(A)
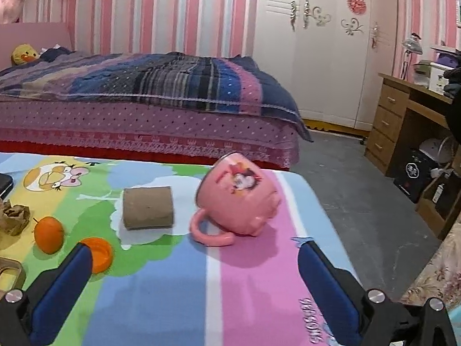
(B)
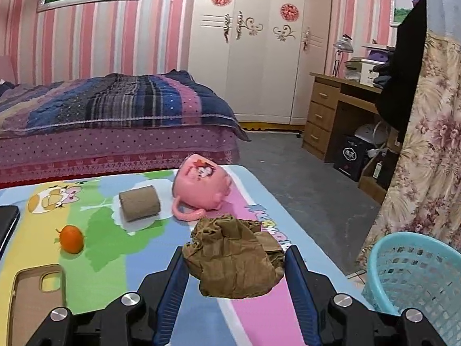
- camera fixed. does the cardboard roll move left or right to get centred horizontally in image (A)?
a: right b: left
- a
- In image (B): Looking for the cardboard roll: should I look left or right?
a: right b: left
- b
